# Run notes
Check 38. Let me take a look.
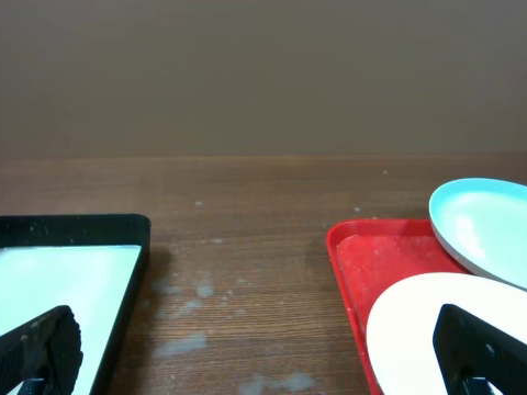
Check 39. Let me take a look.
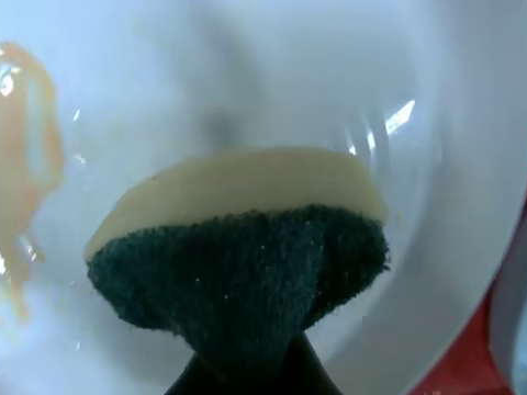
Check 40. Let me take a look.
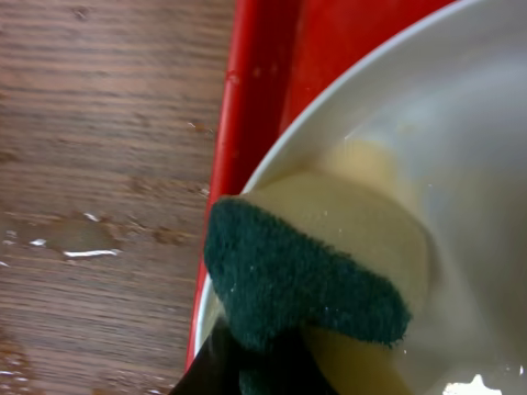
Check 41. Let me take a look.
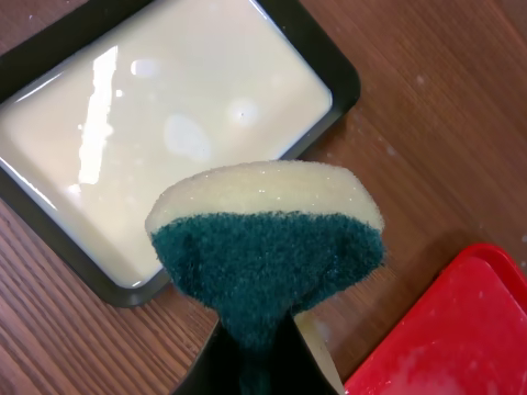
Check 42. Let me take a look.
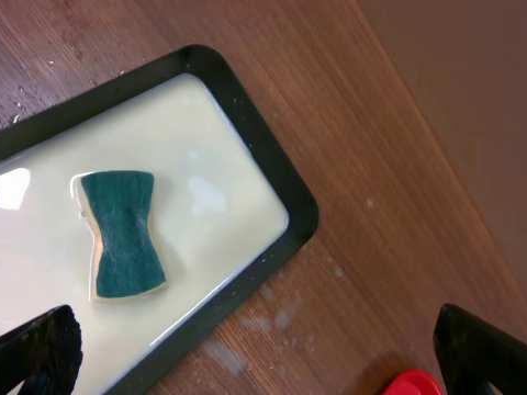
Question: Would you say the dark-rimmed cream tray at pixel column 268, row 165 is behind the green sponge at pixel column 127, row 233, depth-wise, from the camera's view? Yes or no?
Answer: Yes.

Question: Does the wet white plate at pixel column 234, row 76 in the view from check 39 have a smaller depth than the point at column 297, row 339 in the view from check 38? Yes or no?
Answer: Yes.

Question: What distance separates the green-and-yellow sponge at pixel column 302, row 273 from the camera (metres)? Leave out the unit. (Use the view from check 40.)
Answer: 0.077

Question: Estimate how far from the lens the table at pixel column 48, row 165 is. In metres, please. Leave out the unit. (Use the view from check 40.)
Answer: 0.112

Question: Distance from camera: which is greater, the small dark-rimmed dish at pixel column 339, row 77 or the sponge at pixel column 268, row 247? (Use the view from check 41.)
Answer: small dark-rimmed dish

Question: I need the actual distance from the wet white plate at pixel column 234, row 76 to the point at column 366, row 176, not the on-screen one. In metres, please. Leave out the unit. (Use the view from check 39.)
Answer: 0.054

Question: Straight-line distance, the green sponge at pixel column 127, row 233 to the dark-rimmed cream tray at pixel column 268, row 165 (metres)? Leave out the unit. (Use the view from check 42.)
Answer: 0.139

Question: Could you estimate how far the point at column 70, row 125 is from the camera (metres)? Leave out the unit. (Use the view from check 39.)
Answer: 0.083

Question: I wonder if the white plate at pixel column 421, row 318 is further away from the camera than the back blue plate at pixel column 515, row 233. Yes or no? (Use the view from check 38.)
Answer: No.

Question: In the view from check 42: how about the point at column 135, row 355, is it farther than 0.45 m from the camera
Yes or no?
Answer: No.

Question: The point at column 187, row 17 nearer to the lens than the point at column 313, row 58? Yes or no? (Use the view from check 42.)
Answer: Yes.

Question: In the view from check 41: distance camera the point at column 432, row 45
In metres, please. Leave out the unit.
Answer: 0.389

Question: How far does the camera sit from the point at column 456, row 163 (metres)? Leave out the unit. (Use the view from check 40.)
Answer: 0.091

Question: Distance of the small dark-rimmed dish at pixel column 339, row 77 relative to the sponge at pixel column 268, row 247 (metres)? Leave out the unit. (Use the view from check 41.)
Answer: 0.284

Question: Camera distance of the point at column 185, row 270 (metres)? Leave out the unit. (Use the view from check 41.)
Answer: 0.072

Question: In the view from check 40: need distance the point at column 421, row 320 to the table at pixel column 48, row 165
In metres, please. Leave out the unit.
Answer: 0.121

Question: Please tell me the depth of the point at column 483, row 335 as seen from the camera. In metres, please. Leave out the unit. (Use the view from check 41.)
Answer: 0.360

